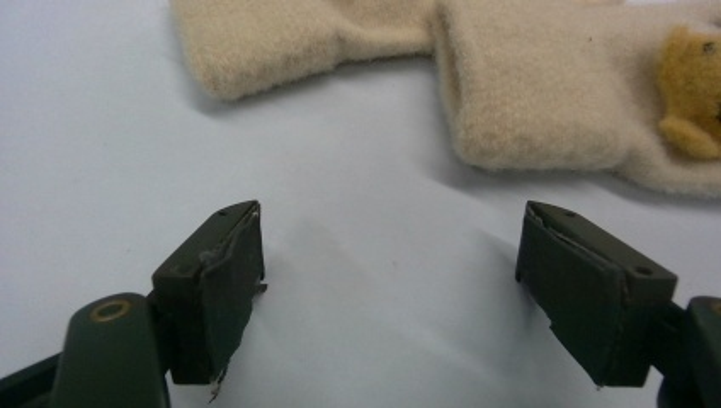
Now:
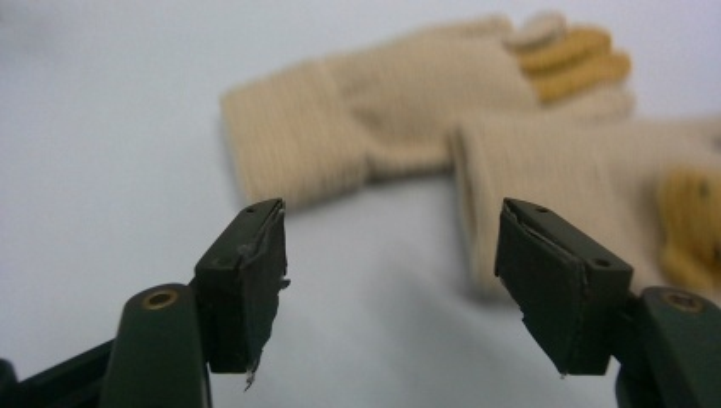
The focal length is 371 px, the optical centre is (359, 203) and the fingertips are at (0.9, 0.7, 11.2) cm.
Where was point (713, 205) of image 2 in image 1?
[720, 60]
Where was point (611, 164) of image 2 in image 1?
[606, 34]
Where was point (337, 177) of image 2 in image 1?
[303, 57]
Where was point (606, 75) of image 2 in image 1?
out of view
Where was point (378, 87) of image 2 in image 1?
out of view
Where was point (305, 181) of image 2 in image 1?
[266, 59]
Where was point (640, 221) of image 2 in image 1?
[637, 90]
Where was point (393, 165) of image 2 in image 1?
[366, 44]
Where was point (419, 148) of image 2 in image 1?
[395, 26]
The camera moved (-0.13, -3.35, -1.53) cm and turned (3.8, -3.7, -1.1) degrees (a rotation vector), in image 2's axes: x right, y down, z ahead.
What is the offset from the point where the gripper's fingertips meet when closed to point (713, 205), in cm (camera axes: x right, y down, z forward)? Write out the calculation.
Same point in image 1: (720, 60)
Lens distortion: small
With the camera's turn undone = (720, 60) rotated by (-3.8, 3.7, 1.1) degrees = (763, 86)
Parallax in y = 86 - 205 = -119 px
Pixels from centre = 86 - 203 = -117 px
Depth = (focal length · move down - pixels from centre · move ahead) / parallax = (371 · (-3.35) - (-117) · (-1.53)) / (-119) = (-1242.85 - 179.01) / (-119) = -1421.86 / (-119) = 11.9 cm
Right of the camera = (x - centre x) · depth / focal length = (713 - 359) · 11.9 / 371 = 11.4 cm
Down from the camera = (y - centre y) · depth / focal length = (205 - 203) · 11.9 / 371 = 0.1 cm
From the fingertips = (right, down, depth) - fingertips = (11.4, 0.1, 11.9) - (0.9, 0.7, 11.2) = (10.5, -0.6, 0.7) cm
Would the fingertips close on that exact spot? no
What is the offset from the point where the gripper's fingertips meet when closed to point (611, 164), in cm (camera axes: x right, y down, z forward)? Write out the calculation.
Same point in image 1: (606, 34)
Lens distortion: small
With the camera's turn undone = (606, 34) rotated by (-3.8, 3.7, 1.1) degrees = (638, 61)
Parallax in y = 61 - 164 = -103 px
Pixels from centre = 61 - 203 = -142 px
Depth = (focal length · move down - pixels from centre · move ahead) / parallax = (371 · (-3.35) - (-142) · (-1.53)) / (-103) = (-1242.85 - 217.26) / (-103) = -1460.11 / (-103) = 14.2 cm
Right of the camera = (x - centre x) · depth / focal length = (611 - 359) · 14.2 / 371 = 9.6 cm
Down from the camera = (y - centre y) · depth / focal length = (164 - 203) · 14.2 / 371 = -1.5 cm
From the fingertips = (right, down, depth) - fingertips = (9.6, -1.5, 14.2) - (0.9, 0.7, 11.2) = (8.7, -2.2, 3.0) cm
Would the fingertips close on that exact spot? no
